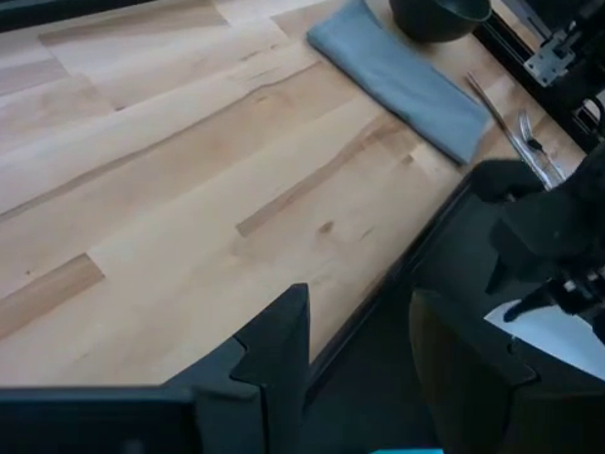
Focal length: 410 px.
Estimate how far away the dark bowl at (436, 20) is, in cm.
53.0
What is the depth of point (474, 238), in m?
0.440
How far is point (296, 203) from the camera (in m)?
0.365
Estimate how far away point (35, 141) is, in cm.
29.2
